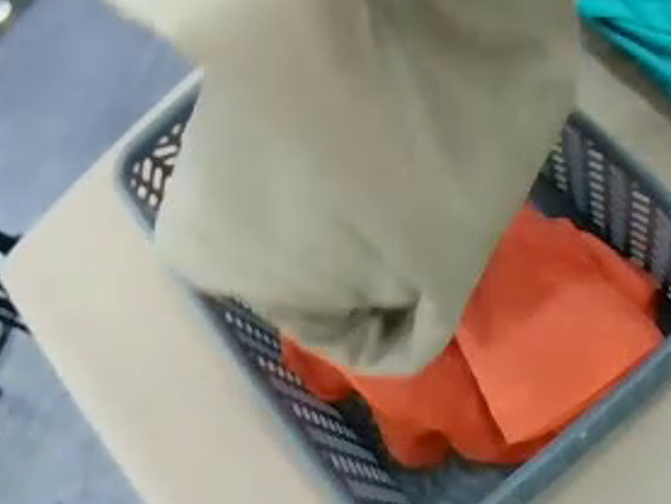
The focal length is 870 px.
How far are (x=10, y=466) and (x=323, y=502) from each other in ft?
4.444

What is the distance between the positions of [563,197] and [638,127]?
0.243 ft

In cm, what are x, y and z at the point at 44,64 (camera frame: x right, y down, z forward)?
(-71.4, -46.0, 203.4)

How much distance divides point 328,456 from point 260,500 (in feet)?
0.466

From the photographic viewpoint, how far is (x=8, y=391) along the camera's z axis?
5.729 feet

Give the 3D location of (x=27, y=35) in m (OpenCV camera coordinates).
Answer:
(-0.787, -0.552, 2.095)

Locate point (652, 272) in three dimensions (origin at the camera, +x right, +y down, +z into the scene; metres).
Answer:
(0.189, 0.010, 0.499)

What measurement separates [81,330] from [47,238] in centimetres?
9.2

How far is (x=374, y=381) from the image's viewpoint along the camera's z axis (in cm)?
45.3

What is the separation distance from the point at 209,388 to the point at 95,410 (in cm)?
9.5

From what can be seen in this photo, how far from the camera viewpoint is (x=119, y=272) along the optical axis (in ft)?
2.150

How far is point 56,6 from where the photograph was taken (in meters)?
2.097

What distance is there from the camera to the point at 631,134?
563 millimetres

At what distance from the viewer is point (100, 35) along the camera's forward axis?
78.82 inches

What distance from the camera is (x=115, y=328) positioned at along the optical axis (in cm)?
64.0

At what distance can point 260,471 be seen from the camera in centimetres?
56.3

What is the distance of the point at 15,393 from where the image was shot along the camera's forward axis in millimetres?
1740
